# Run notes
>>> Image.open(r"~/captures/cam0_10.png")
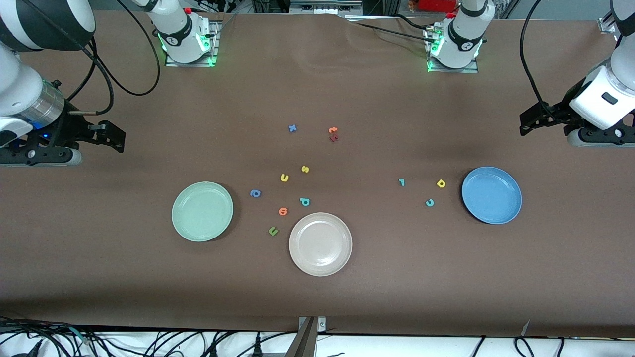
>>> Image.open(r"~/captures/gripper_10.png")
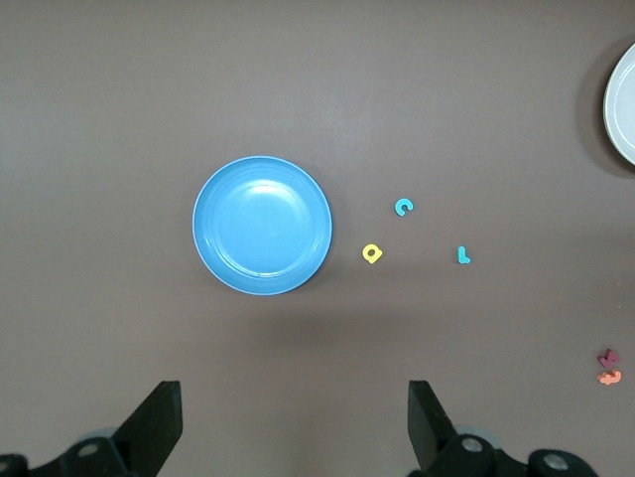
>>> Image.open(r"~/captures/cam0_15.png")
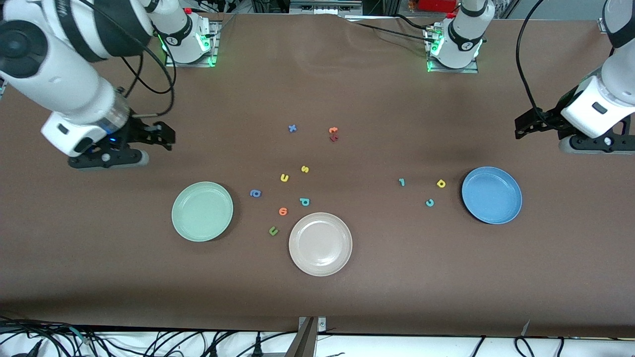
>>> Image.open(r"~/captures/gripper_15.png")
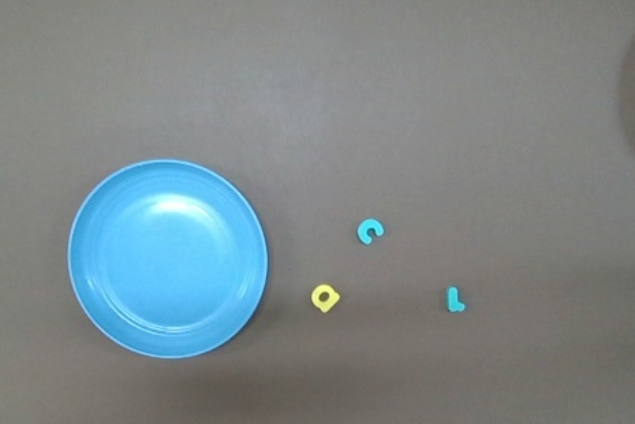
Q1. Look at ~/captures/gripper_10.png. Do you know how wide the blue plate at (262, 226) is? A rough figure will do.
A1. 0.20 m

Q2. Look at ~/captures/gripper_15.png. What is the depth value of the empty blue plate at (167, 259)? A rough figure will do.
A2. 0.54 m

